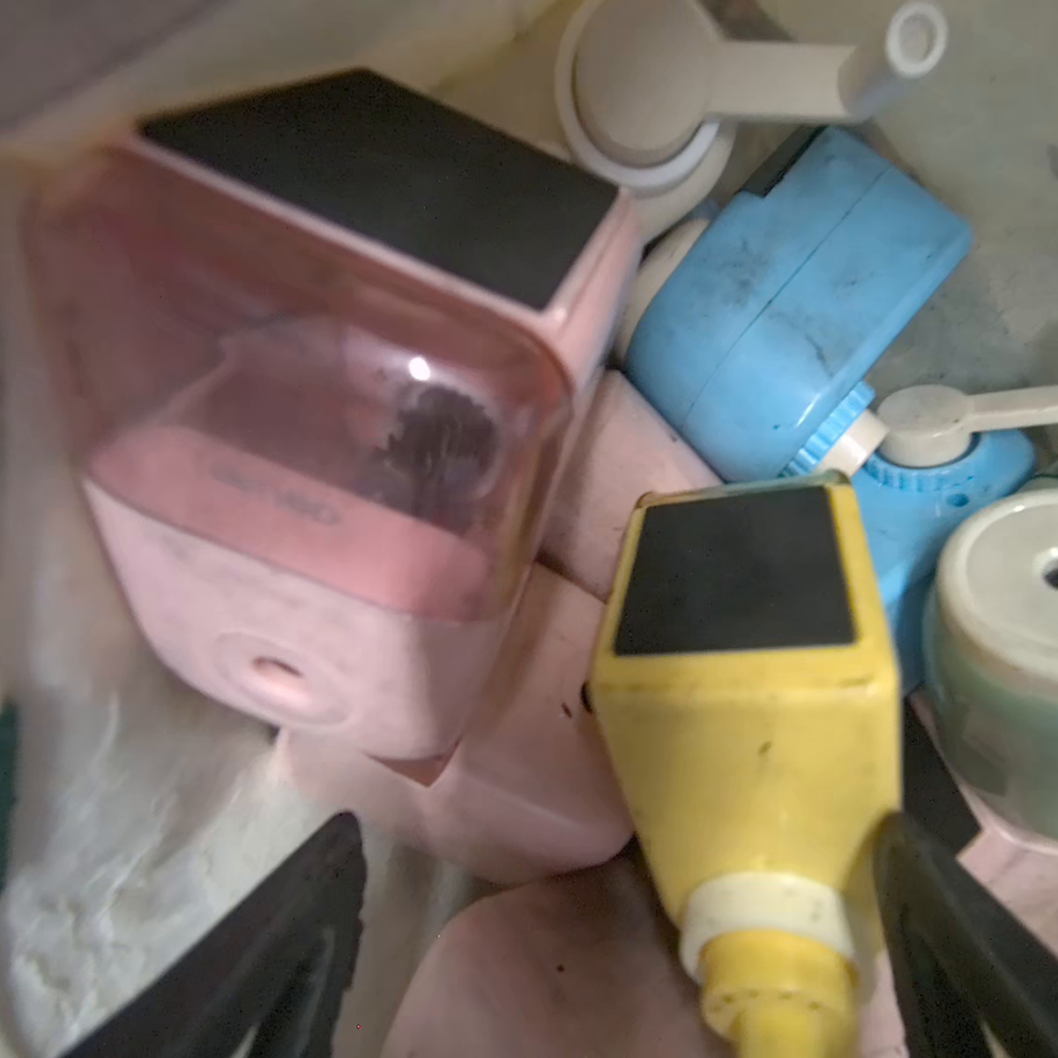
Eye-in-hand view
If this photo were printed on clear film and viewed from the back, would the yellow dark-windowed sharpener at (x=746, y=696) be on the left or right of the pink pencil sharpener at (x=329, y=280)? Left.
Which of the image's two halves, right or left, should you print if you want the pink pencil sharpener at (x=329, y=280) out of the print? Right.
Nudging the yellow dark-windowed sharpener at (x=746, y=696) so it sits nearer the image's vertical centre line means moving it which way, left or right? Left.
